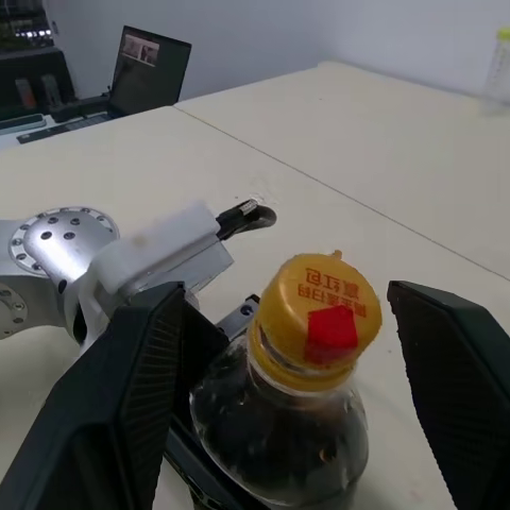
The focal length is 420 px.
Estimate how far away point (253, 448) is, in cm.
10.7
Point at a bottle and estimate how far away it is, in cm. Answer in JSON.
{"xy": [278, 413], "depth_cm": 10.4}
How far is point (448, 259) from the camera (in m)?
0.353
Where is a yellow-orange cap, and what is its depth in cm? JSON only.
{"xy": [319, 316], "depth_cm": 8.1}
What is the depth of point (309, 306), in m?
0.082
